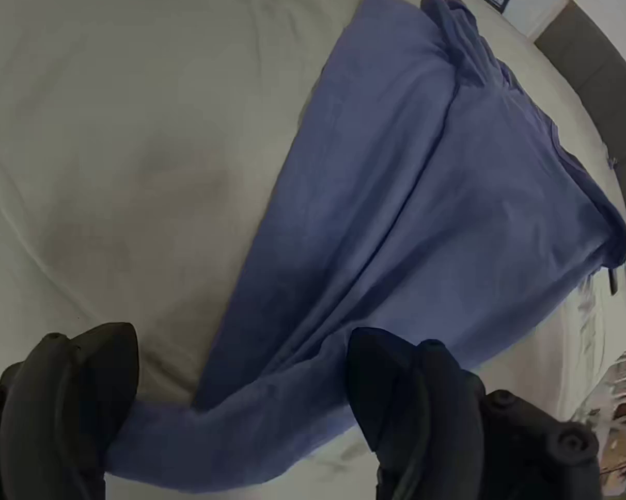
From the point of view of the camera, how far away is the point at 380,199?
17.2 cm

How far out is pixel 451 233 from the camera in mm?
198

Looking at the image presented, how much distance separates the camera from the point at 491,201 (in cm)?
21.8

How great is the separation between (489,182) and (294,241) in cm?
18.6

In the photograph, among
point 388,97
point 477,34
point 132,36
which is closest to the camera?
point 132,36

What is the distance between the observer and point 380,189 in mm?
174

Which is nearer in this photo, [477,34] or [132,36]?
[132,36]

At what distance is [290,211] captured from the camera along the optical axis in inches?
5.80

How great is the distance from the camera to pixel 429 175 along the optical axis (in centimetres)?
19.4

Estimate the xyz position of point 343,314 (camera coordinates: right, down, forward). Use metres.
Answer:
(0.016, 0.033, 0.148)

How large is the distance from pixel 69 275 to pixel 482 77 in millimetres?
415

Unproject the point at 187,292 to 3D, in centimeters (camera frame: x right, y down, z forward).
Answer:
(-5.3, 2.0, 11.8)

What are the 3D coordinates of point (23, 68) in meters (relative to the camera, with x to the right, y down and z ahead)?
(-0.179, -0.112, 0.094)

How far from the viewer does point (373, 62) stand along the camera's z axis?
0.675 ft

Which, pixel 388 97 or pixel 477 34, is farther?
pixel 477 34

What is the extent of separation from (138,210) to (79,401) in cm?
8.8

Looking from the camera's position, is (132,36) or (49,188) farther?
(132,36)

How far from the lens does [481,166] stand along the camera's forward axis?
0.225 metres

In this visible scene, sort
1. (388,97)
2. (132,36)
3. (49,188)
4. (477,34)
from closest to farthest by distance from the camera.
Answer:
(49,188), (132,36), (388,97), (477,34)

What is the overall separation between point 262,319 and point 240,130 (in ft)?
0.325

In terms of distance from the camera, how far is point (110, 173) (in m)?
0.113

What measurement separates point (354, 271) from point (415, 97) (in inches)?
6.28

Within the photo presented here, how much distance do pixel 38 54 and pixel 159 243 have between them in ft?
0.543
